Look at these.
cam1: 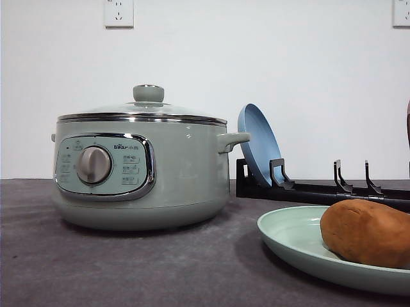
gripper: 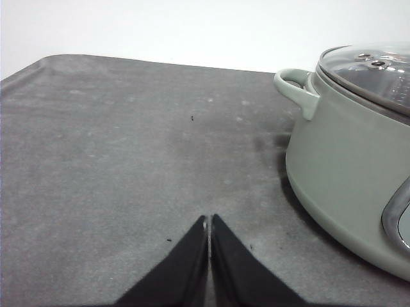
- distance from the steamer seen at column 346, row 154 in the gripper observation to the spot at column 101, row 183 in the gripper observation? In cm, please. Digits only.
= 24
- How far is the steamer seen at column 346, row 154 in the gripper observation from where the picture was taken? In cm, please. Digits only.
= 22
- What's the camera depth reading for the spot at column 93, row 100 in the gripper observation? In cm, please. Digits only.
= 49
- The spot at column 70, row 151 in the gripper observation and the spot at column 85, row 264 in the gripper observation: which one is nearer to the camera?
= spot at column 85, row 264 in the gripper observation
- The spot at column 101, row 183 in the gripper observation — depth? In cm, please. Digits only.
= 31
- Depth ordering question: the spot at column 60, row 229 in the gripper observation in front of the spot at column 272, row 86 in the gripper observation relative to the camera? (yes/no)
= yes
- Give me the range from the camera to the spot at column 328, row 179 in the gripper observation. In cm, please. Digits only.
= 24
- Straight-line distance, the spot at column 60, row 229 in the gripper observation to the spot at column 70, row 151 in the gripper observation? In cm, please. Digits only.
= 13
